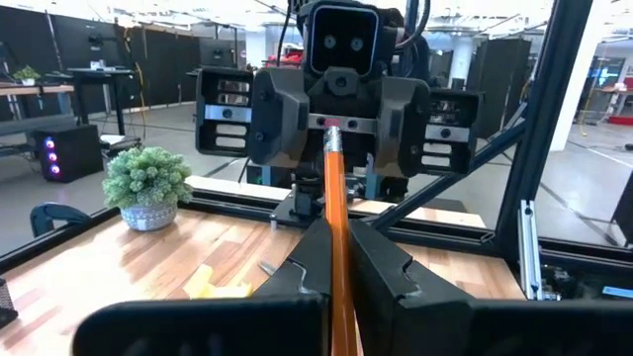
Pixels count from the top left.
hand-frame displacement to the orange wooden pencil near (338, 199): 3mm left, then 12mm up, then 3mm forward
